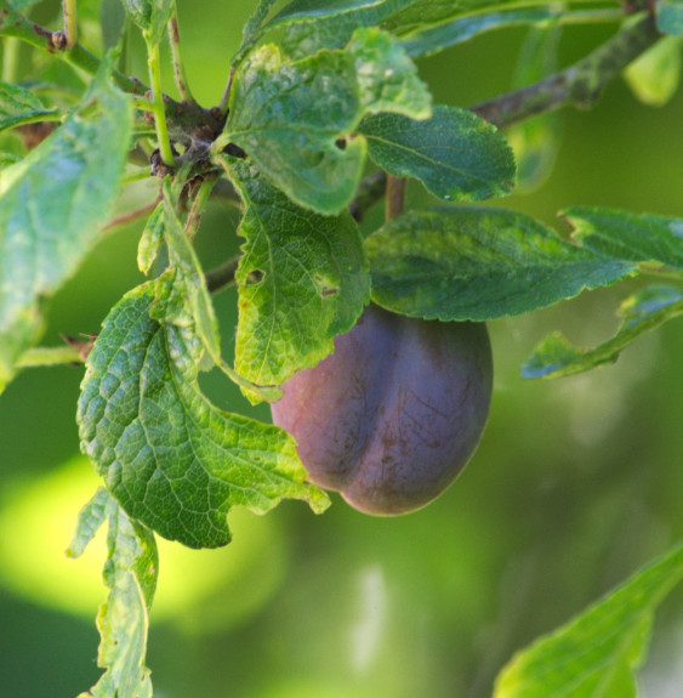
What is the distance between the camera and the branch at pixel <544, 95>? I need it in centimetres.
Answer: about 31.4 centimetres
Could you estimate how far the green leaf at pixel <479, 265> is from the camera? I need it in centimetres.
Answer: about 24.4 centimetres
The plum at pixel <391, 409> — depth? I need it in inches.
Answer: about 9.8 inches
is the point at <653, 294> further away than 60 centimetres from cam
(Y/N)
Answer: N
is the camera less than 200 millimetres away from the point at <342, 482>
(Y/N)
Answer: N
